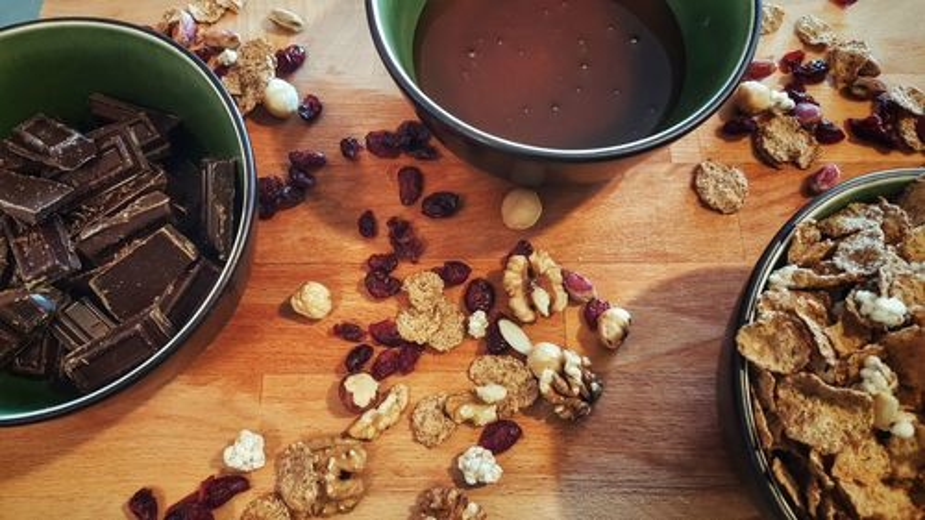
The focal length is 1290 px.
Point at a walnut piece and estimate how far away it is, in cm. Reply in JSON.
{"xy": [448, 506], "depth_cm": 42.2}
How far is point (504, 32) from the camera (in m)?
0.461
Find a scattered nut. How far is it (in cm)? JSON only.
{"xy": [380, 415], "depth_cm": 43.4}
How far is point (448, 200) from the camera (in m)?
0.468
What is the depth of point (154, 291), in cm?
43.1
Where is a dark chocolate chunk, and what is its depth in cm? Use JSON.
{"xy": [117, 350], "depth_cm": 41.6}
